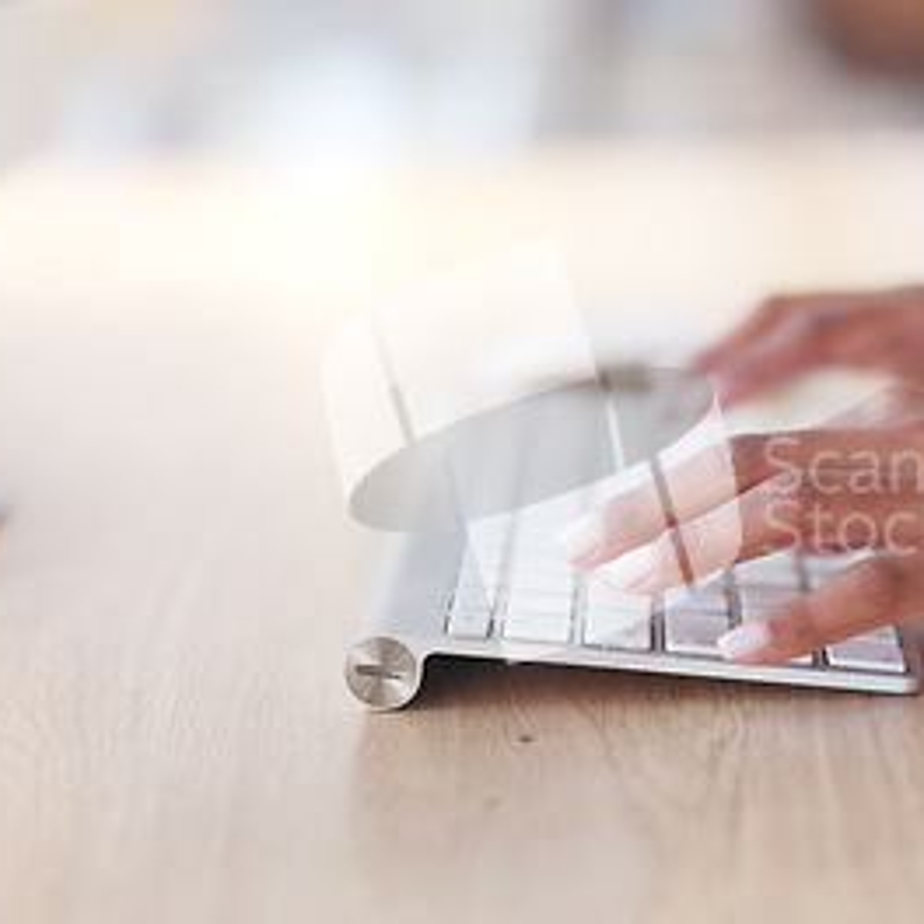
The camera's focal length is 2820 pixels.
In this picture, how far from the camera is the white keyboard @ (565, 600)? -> 68.3 cm
